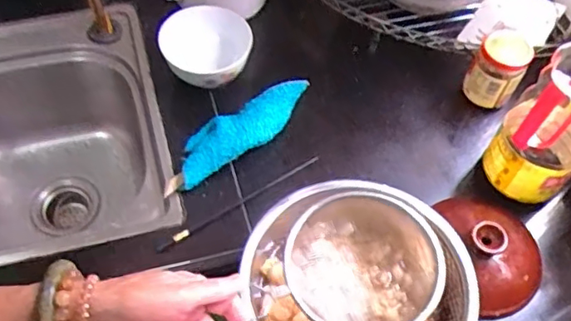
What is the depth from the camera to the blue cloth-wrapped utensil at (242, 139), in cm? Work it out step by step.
Opposite edges: (164, 197), (308, 82)
Actual size across the line of sight ≈ 23.9 cm
Size in the image = √((308 − 164)² + (197 − 82)²) = 184 px
Focal length ≈ 570 px
Depth = focal length × actual size ÷ size in the image = 570 × 23.9 ÷ 184 = 74.0 cm
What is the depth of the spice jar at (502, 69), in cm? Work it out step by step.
Opposite edges: (517, 32), (476, 106)
Actual size across the line of sight ≈ 11.5 cm
Size in the image = √((517 − 476)² + (106 − 32)²) = 85 px
Depth = focal length × actual size ÷ size in the image = 570 × 11.5 ÷ 85 = 77.1 cm
